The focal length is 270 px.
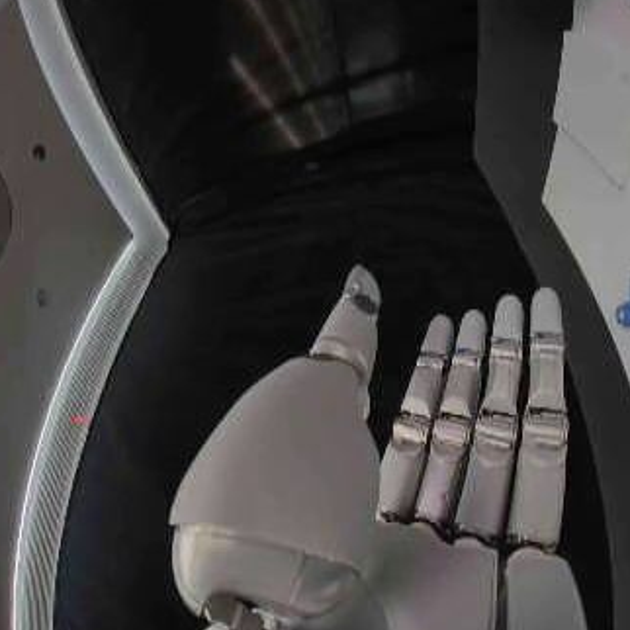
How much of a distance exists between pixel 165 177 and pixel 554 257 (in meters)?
1.89

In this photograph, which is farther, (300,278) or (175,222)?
(175,222)

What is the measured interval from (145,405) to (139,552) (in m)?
0.47

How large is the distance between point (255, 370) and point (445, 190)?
3.056 ft

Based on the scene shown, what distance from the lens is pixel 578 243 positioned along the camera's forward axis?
0.21 meters

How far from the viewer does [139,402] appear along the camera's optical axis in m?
1.00

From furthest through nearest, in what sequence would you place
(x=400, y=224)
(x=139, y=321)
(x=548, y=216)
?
1. (x=139, y=321)
2. (x=400, y=224)
3. (x=548, y=216)

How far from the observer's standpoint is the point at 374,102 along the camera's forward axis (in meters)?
0.99

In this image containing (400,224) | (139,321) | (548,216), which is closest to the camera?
(548,216)

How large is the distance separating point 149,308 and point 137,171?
786 mm

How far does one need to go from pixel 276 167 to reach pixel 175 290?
0.72m

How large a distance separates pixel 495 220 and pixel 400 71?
59.5 cm

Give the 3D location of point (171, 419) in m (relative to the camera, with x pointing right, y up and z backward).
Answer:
(-0.538, -0.286, -0.879)

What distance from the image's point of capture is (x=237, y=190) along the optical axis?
1464 millimetres

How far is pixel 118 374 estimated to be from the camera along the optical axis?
1167 millimetres

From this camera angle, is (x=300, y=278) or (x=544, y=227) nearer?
(x=544, y=227)

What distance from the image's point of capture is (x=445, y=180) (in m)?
1.03

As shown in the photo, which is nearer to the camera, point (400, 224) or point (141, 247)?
point (400, 224)

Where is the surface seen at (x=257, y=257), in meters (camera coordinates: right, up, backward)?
(-0.255, 0.205, -1.169)

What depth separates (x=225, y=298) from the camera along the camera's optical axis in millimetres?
1106

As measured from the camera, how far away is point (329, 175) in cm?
126.1

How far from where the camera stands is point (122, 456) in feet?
2.89

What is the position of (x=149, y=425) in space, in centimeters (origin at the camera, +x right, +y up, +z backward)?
(-66.0, -31.7, -90.7)
